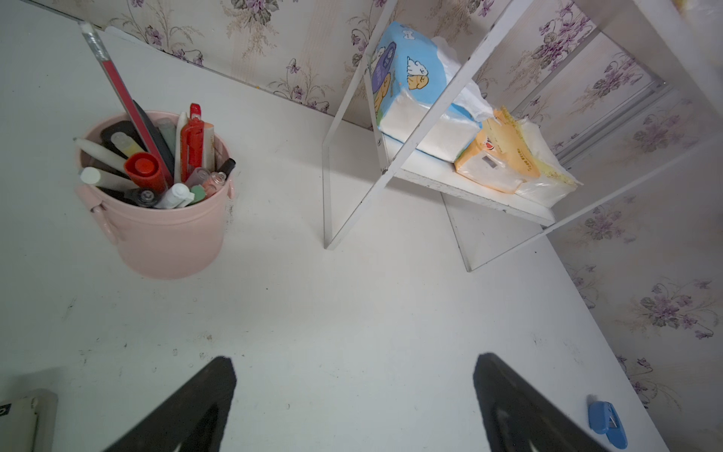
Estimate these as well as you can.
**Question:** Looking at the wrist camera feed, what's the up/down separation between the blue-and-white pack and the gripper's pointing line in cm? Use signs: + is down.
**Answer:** -10.3

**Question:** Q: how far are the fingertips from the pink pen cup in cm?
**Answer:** 18.8

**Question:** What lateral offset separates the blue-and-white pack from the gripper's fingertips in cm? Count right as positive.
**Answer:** 5.3

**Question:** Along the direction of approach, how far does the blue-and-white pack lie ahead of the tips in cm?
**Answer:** 21.4

